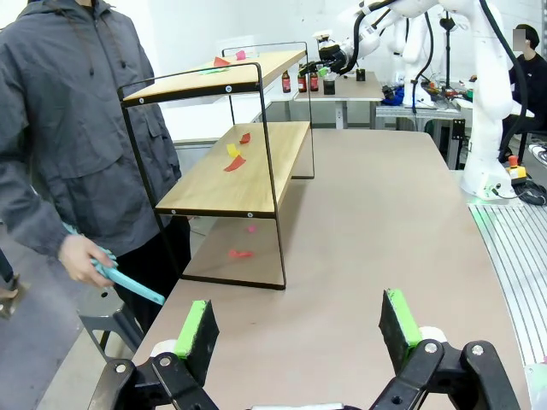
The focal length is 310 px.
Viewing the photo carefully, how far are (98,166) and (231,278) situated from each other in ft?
1.18

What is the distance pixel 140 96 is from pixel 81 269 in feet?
1.08

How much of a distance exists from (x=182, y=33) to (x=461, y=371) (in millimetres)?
3056

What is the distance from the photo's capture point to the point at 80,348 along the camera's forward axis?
1339 millimetres

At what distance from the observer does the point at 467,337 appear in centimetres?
37.9

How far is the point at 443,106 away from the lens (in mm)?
1947

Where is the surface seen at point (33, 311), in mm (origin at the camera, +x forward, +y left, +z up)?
(1483, 1559, -653)

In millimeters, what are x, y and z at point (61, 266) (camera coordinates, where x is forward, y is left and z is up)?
(1831, 1543, -409)

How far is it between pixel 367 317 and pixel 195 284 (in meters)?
0.31

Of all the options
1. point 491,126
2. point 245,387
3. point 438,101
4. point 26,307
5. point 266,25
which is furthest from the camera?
point 266,25

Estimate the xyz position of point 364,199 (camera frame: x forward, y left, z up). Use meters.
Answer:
(0.728, -0.213, 0.025)

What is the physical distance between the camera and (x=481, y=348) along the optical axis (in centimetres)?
7.9

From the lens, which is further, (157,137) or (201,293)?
(157,137)

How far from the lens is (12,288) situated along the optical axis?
1.66 meters

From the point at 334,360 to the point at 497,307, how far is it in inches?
11.67

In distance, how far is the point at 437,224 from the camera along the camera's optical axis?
616 mm

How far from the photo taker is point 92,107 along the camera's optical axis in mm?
531

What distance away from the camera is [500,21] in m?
0.59

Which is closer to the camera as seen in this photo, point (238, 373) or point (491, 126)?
point (238, 373)

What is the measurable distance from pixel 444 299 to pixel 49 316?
79.08 inches

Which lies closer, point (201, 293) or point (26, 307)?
point (201, 293)

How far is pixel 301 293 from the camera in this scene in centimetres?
50.9

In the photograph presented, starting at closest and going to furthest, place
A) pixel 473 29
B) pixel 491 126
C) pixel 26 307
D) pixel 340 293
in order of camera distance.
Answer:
pixel 340 293
pixel 473 29
pixel 491 126
pixel 26 307
